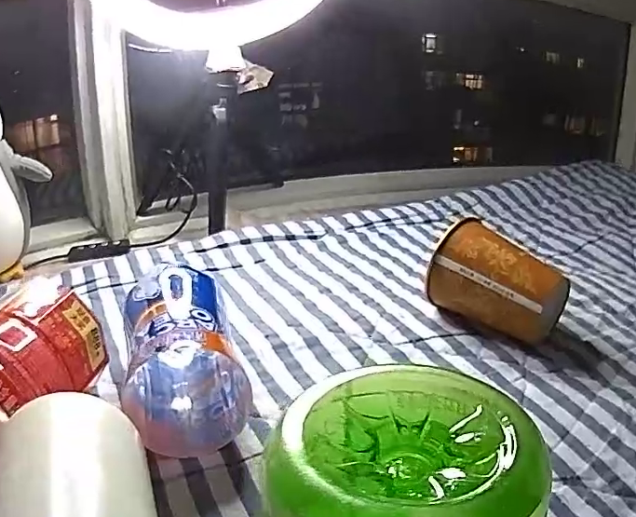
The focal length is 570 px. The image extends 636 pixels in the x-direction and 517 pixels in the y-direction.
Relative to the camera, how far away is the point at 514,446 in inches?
4.46

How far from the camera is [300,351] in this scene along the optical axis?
0.379m

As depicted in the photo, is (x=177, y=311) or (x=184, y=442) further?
(x=177, y=311)

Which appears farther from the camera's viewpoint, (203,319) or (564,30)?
(564,30)

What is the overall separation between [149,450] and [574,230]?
20.15 inches

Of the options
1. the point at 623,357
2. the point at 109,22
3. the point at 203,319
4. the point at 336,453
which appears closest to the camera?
the point at 336,453

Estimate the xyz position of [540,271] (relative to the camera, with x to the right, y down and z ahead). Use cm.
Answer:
(14.9, 0.4, 36.8)

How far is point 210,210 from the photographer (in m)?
0.590

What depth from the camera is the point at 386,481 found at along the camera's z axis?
0.107 m

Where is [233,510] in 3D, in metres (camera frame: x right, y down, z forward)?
(-0.041, 0.114, 0.245)

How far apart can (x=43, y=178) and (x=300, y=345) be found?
0.356m

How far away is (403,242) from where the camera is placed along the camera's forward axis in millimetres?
565

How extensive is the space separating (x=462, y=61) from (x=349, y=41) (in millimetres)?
186

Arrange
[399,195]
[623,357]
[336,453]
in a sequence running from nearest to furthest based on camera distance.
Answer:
[336,453], [623,357], [399,195]

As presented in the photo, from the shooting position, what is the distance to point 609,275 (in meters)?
0.495

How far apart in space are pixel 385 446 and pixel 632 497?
20.5 centimetres

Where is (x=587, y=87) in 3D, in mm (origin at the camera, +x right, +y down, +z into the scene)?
(466, -332, 923)

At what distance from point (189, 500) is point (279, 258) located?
30.7cm

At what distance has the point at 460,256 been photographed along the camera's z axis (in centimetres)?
38.9

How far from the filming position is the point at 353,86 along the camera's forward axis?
0.763m

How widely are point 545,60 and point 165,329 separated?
2.694ft

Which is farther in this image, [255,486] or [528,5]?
[528,5]

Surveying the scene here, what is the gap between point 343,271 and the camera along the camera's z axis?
504mm
